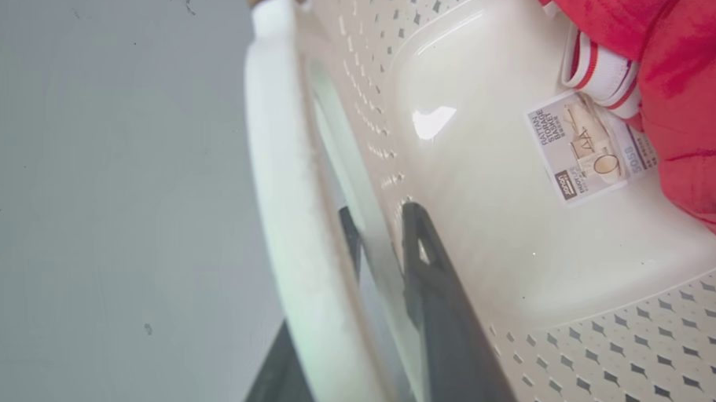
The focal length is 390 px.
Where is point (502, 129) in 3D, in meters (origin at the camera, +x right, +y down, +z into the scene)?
(0.104, -0.052, 0.269)

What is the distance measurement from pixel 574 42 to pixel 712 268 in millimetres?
177

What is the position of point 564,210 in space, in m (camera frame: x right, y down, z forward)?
(0.146, 0.006, 0.260)

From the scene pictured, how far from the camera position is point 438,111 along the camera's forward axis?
0.275 metres

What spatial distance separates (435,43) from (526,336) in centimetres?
21.4

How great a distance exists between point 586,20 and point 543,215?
12.9 cm

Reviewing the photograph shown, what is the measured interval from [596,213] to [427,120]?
13.6cm

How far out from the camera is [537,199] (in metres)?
0.265

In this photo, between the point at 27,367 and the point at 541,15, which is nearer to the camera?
the point at 541,15

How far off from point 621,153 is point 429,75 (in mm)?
145

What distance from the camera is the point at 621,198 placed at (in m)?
0.250

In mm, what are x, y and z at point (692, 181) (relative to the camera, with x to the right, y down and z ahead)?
(186, -11, 195)

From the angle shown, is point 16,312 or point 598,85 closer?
point 598,85

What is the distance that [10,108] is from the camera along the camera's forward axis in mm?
498

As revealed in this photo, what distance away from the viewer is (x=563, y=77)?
0.247 m

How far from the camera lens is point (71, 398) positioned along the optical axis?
446mm

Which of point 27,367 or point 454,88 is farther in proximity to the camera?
point 27,367

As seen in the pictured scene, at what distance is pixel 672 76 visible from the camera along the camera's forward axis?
0.616ft

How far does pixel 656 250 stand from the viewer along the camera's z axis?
243mm

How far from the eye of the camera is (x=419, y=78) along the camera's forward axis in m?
0.273

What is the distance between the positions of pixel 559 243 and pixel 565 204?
0.028m
